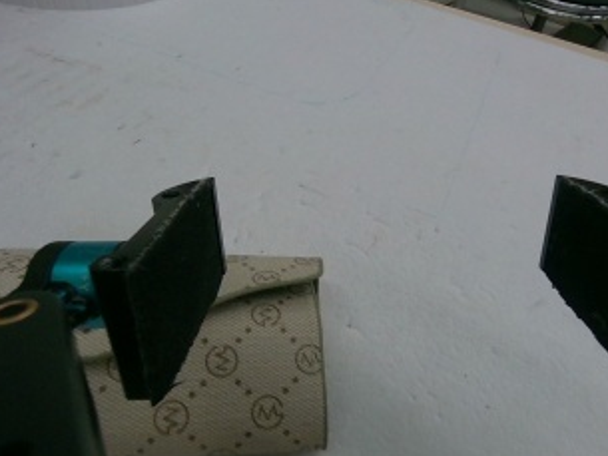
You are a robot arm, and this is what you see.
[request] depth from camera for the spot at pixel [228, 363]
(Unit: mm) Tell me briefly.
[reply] The camera is 119 mm from the spot at pixel [228, 363].
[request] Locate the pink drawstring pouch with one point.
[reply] I can't find the pink drawstring pouch in this picture.
